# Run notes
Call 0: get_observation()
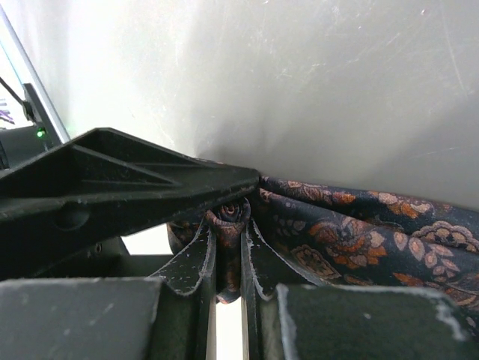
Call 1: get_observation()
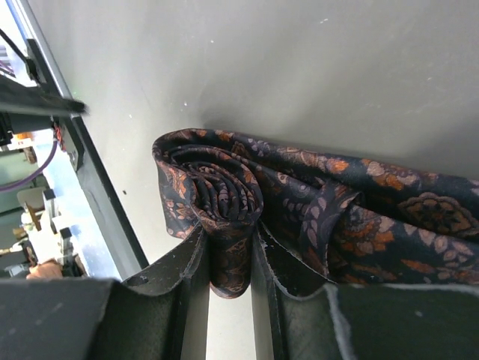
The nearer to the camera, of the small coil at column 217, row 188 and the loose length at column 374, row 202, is the loose length.
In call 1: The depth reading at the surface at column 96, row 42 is 25.5 cm.
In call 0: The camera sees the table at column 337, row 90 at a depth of 9.8 cm.
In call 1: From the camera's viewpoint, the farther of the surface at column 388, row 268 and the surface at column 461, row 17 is the surface at column 388, row 268.
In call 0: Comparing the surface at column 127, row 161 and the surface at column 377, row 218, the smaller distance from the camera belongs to the surface at column 377, row 218.
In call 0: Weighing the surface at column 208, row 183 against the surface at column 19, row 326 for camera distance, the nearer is the surface at column 19, row 326.
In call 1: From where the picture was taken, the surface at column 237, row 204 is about 12.5 cm away.
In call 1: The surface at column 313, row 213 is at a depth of 10.3 cm.
